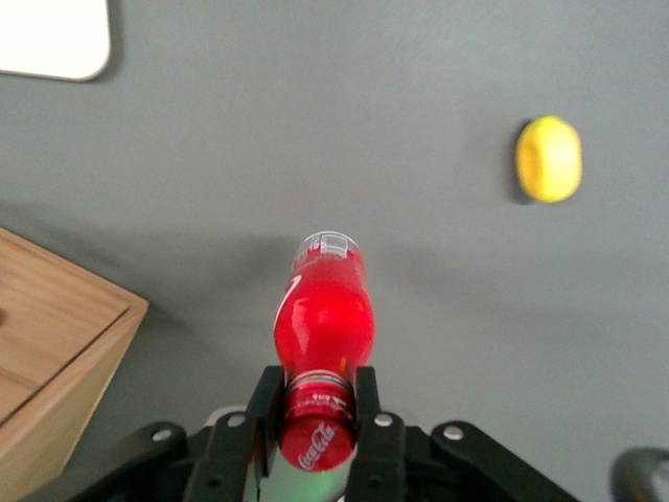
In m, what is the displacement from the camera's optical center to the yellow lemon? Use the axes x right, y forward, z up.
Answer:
(0.201, 0.383, 0.083)
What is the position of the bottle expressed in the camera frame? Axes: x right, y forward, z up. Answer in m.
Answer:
(-0.006, 0.171, -0.031)
